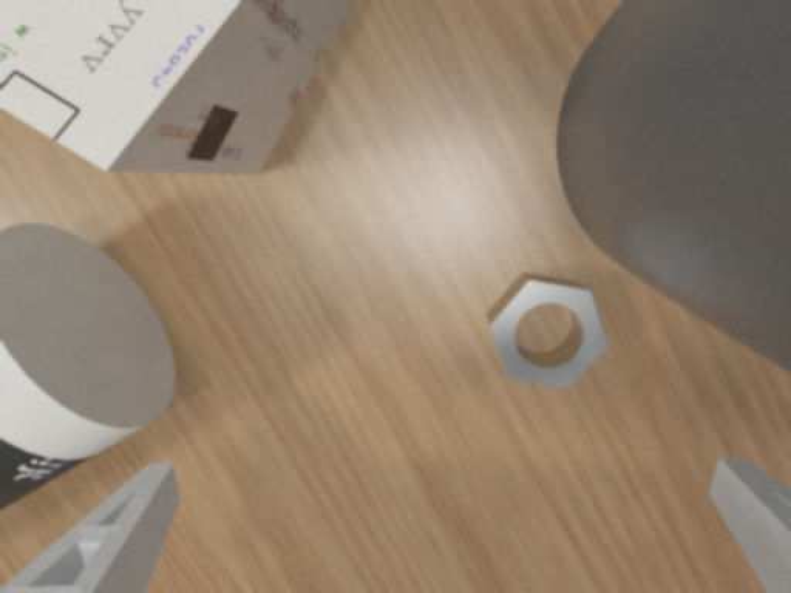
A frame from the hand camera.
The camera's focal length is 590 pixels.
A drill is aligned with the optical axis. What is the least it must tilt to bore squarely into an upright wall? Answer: 78 degrees.
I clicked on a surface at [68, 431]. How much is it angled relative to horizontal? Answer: 42 degrees.
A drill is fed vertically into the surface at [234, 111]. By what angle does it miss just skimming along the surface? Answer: 0 degrees.
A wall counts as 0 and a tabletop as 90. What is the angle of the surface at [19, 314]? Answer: 0 degrees.
